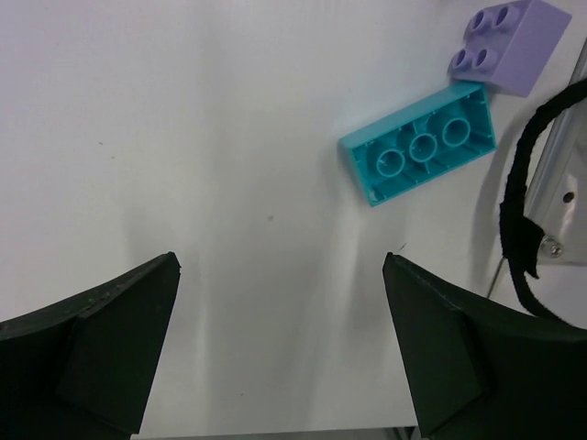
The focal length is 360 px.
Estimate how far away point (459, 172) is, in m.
0.189
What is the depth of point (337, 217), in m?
0.191
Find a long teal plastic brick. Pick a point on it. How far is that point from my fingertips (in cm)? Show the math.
Where the fingertips would meet: at (280, 265), depth ≈ 14.9 cm
Long teal plastic brick: at (443, 132), depth ≈ 15.7 cm
Ahead = object depth - fingertip depth = 15.7 - 14.9 = 0.8 cm
Right of the fingertips ≈ 7.1 cm
Down from the fingertips ≈ -5.7 cm
Straight-line distance = √(ahead² + right² + down²) = √(0.8² + 7.1² + (-5.7)²) = 9.1 cm
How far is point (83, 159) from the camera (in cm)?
16.2
